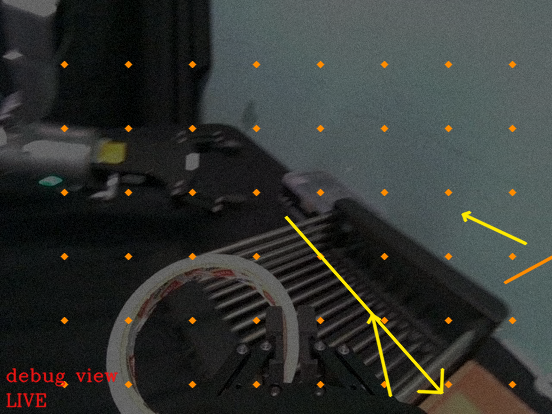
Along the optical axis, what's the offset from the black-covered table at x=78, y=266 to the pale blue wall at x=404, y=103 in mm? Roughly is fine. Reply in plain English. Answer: 65 mm farther.
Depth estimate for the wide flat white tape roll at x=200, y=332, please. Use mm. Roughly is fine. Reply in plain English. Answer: The depth is 244 mm.
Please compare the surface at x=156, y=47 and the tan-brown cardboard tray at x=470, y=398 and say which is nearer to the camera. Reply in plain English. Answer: The tan-brown cardboard tray at x=470, y=398.
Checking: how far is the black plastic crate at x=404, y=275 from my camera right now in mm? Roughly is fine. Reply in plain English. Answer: It's roughly 377 mm from the lens.
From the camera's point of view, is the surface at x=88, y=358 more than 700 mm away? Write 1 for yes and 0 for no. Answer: 0
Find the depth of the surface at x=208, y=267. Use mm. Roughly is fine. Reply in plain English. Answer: Roughly 192 mm from the viewpoint.
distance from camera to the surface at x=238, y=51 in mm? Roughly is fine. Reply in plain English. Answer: Its depth is about 833 mm.
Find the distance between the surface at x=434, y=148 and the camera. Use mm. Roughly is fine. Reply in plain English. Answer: 431 mm from the camera.
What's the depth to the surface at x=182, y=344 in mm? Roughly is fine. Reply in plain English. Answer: 329 mm.
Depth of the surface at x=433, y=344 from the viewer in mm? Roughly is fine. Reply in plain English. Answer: Looks like 359 mm.
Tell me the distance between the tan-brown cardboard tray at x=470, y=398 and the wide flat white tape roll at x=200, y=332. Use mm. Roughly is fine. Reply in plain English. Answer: Roughly 272 mm.
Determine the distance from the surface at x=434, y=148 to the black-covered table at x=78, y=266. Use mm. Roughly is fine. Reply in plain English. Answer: It comes to 456 mm.
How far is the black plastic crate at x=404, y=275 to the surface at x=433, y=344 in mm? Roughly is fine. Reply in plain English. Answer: 77 mm
